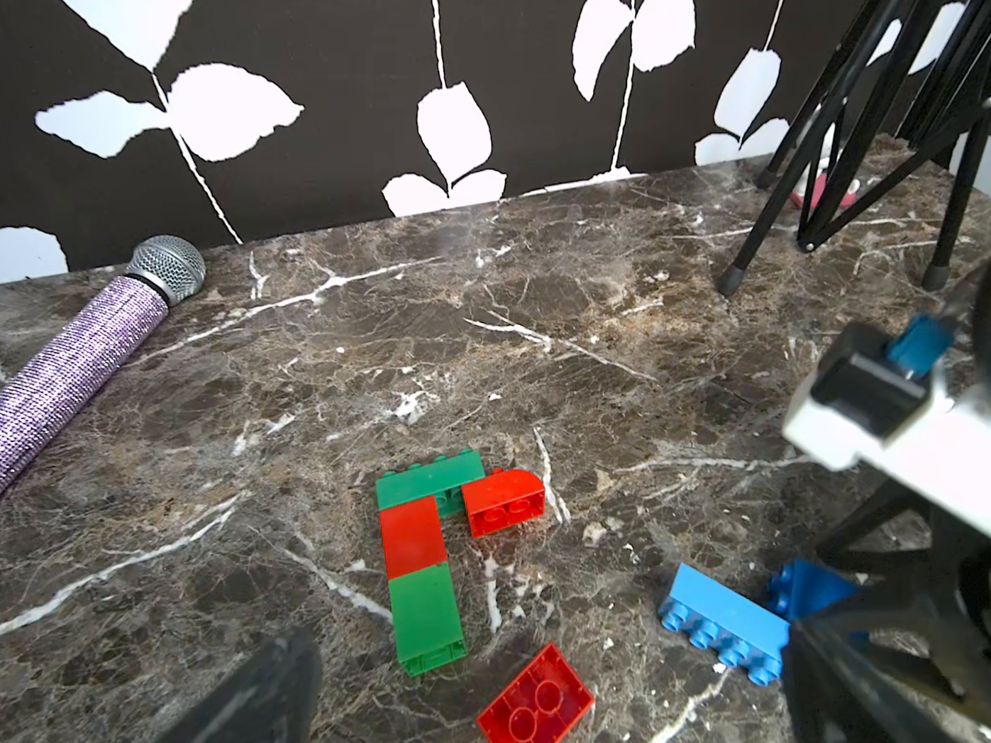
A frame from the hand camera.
How far in front of the end effector tip, along its axis, is the microphone near (42, 388)? Round it. 22 cm
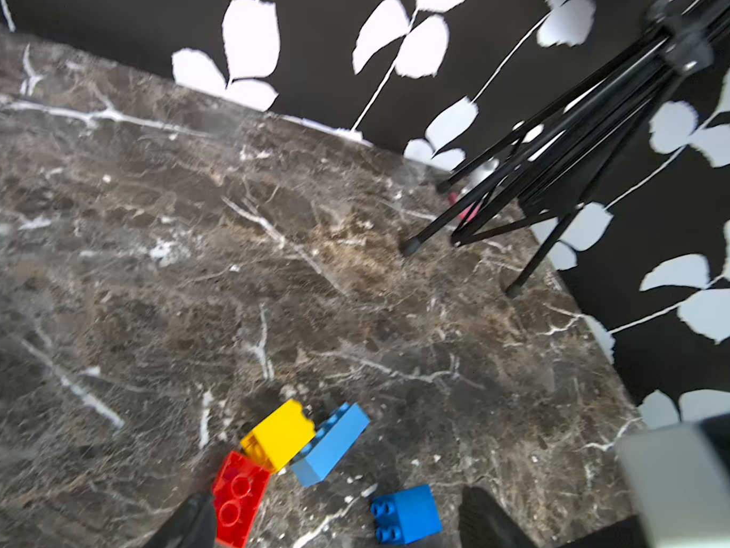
How far in front of the end effector tip, along its axis, is the small red studded plastic brick near (239, 499)? Round it. 9 cm
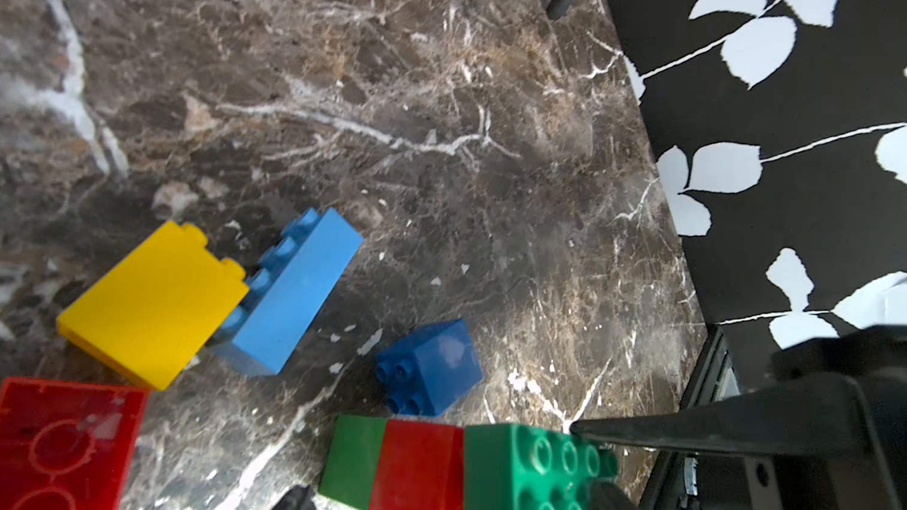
How far in front of the end effector tip, along its axis, is the red brick near (36, 483)? Round it. 1 cm
